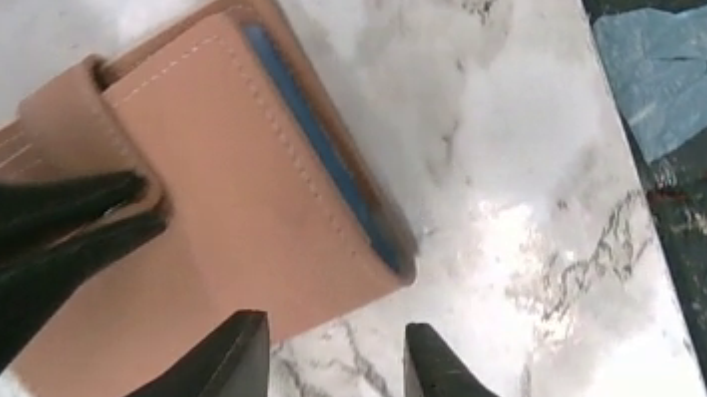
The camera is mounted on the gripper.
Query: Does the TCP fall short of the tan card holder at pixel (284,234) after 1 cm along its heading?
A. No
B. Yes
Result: B.
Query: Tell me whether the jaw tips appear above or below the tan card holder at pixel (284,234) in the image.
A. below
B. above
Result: A.
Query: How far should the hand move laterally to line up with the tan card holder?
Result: 1.1 cm to the left.
